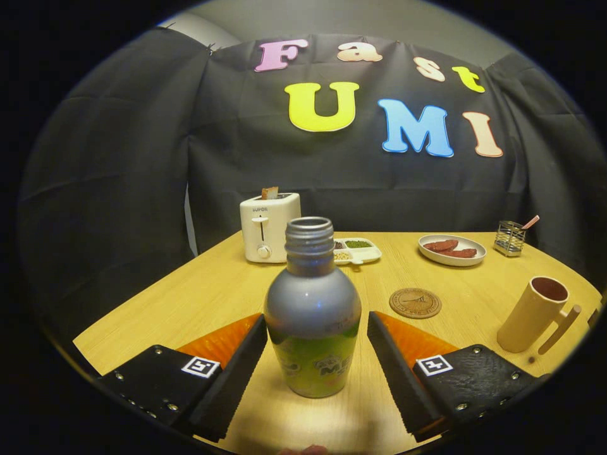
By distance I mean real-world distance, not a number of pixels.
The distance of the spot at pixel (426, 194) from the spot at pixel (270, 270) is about 68 cm.
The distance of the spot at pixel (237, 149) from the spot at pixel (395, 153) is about 63 cm.
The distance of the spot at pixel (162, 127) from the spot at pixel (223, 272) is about 71 cm.
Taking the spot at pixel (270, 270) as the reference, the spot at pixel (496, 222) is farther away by 25 cm.
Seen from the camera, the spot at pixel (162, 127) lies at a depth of 58 cm.
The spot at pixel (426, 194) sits 72 cm from the camera.
